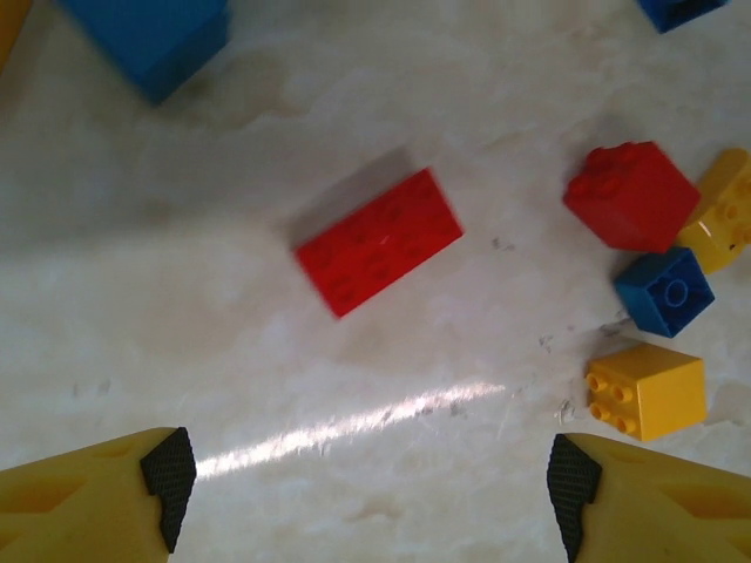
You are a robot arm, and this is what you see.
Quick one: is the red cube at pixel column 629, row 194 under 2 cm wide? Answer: no
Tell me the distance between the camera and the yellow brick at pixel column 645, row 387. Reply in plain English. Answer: About 20.7 cm.
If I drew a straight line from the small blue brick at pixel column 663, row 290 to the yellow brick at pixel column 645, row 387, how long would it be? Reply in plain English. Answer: My estimate is 4.7 cm.
